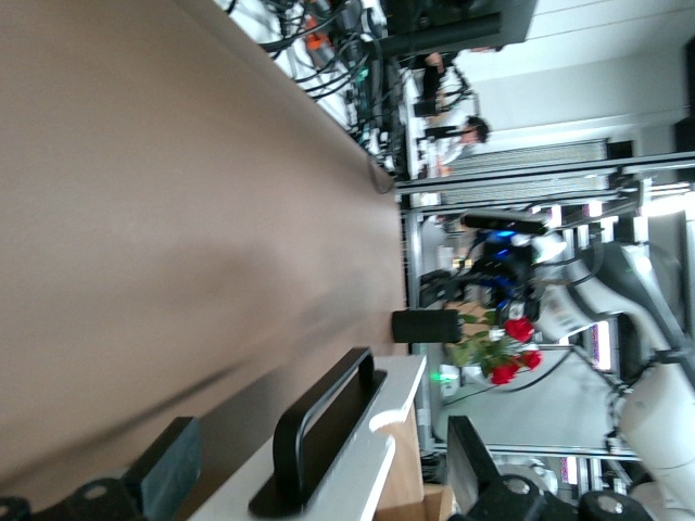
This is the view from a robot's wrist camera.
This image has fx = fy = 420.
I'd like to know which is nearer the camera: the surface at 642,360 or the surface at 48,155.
the surface at 48,155

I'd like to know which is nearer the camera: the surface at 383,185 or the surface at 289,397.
the surface at 289,397

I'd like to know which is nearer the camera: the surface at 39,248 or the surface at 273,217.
the surface at 39,248

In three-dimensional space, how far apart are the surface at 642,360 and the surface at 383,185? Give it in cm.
around 83.1 cm

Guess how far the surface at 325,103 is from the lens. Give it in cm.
around 78.5 cm

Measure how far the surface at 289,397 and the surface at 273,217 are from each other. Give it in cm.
around 23.9 cm

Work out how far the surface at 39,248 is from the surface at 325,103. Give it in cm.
around 62.8 cm

